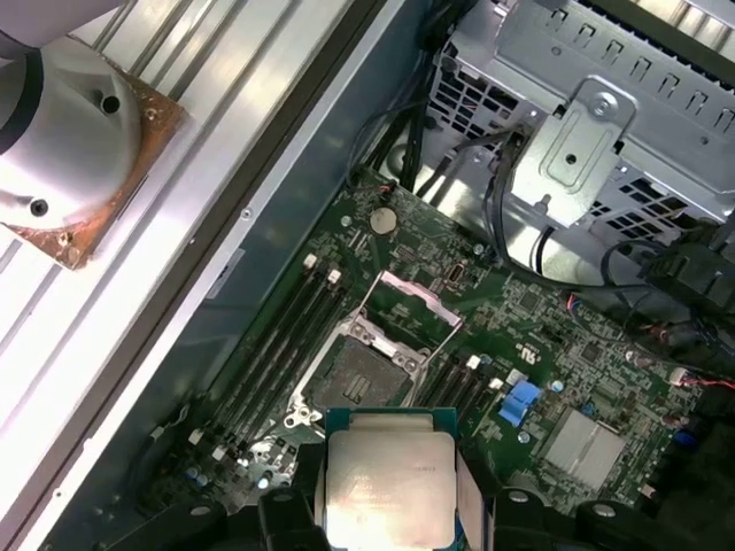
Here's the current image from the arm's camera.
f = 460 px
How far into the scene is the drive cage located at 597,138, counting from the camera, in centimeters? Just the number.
26.1

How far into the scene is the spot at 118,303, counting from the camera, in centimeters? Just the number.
36.0

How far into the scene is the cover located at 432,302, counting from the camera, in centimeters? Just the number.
33.5

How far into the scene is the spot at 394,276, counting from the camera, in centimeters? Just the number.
33.8

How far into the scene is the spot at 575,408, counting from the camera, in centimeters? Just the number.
32.9

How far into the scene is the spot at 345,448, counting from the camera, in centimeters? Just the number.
15.1

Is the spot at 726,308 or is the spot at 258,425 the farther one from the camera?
spot at 258,425

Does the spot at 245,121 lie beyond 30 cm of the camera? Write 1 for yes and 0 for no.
1

